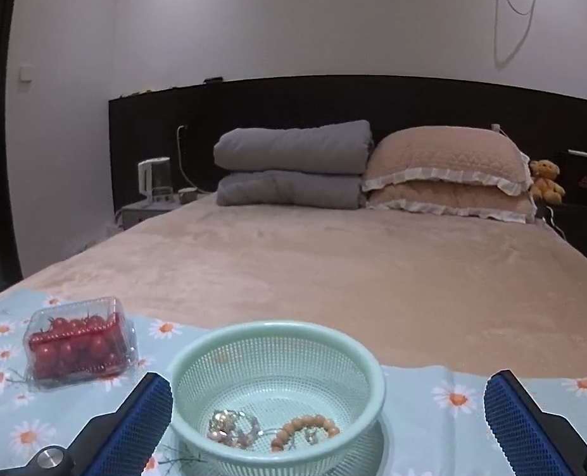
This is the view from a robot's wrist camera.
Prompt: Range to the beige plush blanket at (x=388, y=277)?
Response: 78 centimeters

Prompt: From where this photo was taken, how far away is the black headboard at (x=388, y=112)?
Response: 178 centimeters

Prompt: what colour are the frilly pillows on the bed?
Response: dusty pink with white frills

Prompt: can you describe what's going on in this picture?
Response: a round mesh basket with some beaded jewellery in it sits in front of the gripper on a daisy-print cloth, next to a clear plastic box of small red fruit. behind it is a big bed with folded grey bedding and frilly pillows against a dark headboard. a little teddy bear is off to the right by the pillows.

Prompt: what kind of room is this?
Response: a bedroom

